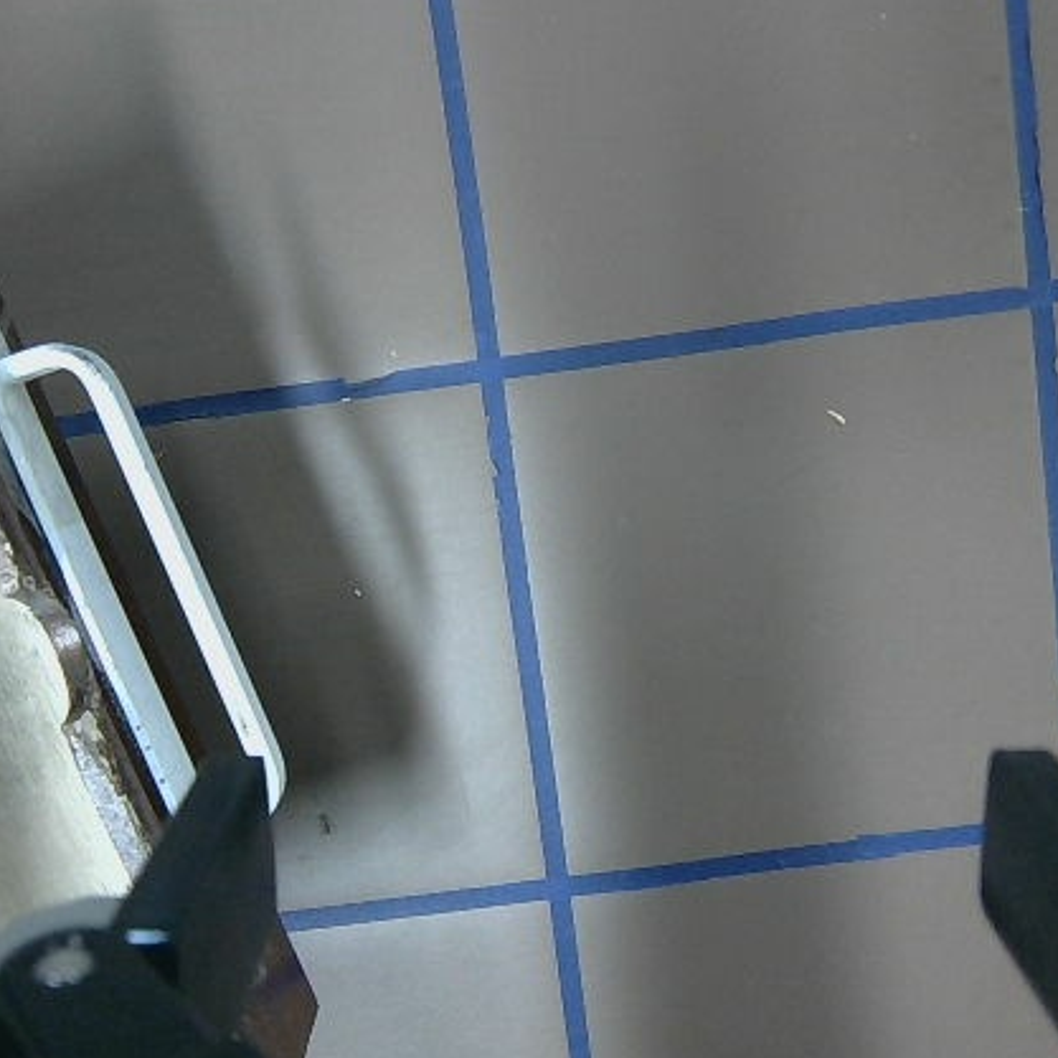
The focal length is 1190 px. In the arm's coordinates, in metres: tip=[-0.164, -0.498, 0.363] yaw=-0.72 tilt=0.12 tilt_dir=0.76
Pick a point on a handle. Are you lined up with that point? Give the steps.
Handle: at (3, 371)
Spot straight below the gripper: (577, 513)
Offset right in the picture: about -0.177 m
Offset up in the picture: about 0.060 m
Picture right, in the arm's axes = (cos(yaw), sin(yaw)) = (cos(-0.72), sin(-0.72)) = (0.752, -0.659)
Picture up, in the arm's axes = (-sin(yaw), cos(yaw)) = (0.659, 0.752)
Move = offset right * picture right + offset up * picture up = -0.177 * (0.752, -0.659) + 0.060 * (0.659, 0.752) = (-0.094, 0.162) m
Goal = tip + move = (-0.164, -0.498) + (-0.094, 0.162) = (-0.258, -0.336) m
Length of the move = sqrt((-0.094)^2 + 0.162^2) = 0.187 m
Lined up (within 0.02 m)? 0.187 >= 0.02, so no
